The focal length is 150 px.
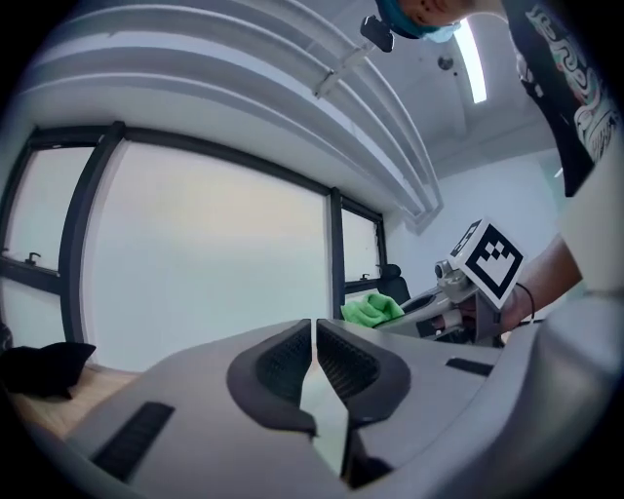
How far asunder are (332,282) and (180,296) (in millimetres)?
988

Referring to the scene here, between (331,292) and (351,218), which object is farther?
(351,218)

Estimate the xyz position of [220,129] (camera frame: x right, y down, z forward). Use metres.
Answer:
(-0.486, -0.648, 0.584)

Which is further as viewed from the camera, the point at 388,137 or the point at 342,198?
the point at 342,198

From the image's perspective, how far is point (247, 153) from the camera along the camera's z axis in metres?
0.794

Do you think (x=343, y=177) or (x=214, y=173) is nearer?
(x=214, y=173)

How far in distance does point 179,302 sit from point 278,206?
0.801 m

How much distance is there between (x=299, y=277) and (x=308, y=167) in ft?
2.566

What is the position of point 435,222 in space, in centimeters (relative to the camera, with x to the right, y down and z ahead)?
(206.2, -44.7, 201.1)

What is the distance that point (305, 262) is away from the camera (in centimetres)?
103.7

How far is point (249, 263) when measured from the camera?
796mm

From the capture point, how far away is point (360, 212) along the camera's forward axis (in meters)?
1.475

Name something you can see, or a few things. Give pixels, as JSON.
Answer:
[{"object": "strip light", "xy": [476, 61]}]

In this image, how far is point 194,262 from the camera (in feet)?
2.038

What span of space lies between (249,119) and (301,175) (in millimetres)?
552

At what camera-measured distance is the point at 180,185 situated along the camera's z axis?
0.597m

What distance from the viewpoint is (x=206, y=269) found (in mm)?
652

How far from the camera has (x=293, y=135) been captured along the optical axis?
2.286 feet
